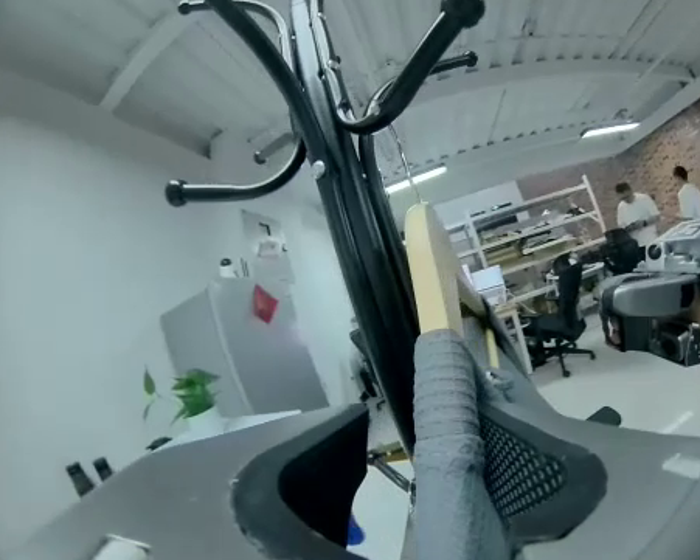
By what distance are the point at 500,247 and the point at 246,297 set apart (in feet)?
9.781

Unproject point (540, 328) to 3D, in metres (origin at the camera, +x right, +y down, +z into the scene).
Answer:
(1.681, 0.444, 1.624)

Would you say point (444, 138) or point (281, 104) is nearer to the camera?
point (281, 104)

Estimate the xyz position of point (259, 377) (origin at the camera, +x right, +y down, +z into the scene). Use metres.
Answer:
(-0.400, 0.415, 0.980)

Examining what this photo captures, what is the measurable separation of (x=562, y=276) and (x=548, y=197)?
1.867 meters

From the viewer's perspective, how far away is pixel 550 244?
2.345 metres

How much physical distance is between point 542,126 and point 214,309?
13.765ft

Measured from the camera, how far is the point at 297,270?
2182 mm

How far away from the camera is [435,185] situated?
136.76 inches

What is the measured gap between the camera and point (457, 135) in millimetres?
2483

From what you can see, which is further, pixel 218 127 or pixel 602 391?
pixel 218 127

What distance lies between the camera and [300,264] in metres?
2.275

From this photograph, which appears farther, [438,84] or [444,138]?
[444,138]

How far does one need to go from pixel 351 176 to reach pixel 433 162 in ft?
11.789

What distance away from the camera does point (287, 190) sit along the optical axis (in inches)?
97.73

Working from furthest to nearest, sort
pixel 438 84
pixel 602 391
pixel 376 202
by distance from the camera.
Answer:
pixel 438 84 → pixel 602 391 → pixel 376 202

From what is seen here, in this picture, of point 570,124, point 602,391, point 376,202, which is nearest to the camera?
point 376,202

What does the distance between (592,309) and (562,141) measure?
269.8cm

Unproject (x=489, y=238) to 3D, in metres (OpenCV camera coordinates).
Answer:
(1.885, -0.593, 2.795)

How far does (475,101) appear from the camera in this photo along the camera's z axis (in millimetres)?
1868

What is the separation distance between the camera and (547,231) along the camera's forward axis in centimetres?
244.3

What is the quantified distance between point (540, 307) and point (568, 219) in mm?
1332

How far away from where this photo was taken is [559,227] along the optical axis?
2.396 meters
